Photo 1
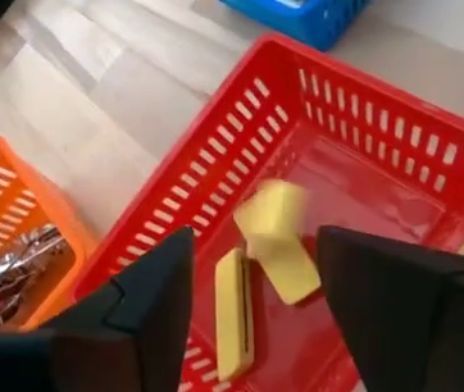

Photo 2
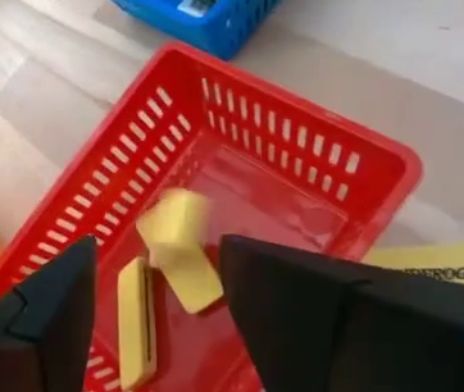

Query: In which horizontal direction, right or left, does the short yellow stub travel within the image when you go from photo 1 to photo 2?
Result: left
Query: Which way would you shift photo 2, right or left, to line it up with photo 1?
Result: right
